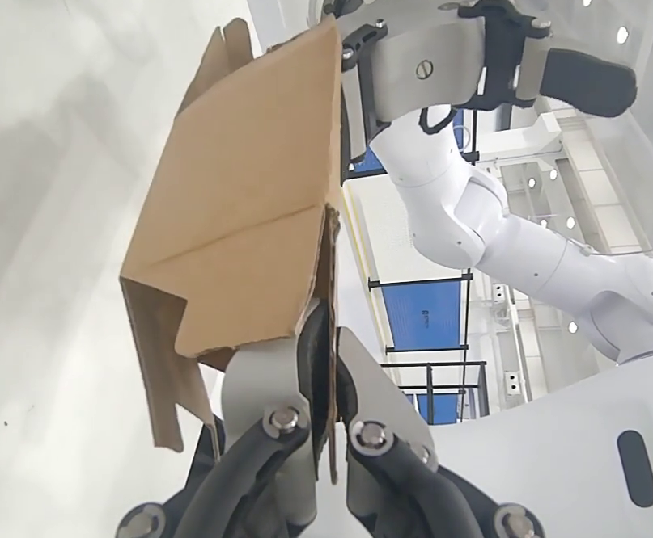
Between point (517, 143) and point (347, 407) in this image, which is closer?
point (347, 407)

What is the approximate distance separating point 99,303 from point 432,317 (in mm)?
4018

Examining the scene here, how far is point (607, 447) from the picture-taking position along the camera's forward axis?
1.120 ft

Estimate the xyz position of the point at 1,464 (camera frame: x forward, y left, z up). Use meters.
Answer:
(0.180, 0.169, -0.099)

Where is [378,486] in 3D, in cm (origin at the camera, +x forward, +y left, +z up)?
(7.6, -1.1, -4.6)

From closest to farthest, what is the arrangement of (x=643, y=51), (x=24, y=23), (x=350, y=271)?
(x=24, y=23) → (x=350, y=271) → (x=643, y=51)

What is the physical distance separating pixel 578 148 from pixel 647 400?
6.39 metres

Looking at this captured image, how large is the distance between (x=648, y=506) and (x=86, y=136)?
53.1cm

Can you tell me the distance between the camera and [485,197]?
0.50 metres

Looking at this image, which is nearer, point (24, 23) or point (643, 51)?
point (24, 23)

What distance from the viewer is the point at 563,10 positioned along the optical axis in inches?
224.81

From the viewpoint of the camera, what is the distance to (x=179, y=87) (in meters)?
0.39

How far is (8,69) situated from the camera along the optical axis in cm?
22.3

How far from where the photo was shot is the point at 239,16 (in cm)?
53.6

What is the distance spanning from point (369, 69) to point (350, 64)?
0.02m

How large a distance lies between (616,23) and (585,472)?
647.1cm

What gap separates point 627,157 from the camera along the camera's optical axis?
4.94 metres

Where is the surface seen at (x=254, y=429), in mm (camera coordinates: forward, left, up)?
(82, 16, -36)

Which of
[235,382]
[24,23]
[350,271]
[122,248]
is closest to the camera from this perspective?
[235,382]

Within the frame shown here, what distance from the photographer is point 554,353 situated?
16.405 feet

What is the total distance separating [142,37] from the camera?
342 millimetres

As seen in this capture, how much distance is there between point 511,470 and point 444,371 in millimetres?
3448

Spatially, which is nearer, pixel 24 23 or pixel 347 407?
pixel 347 407
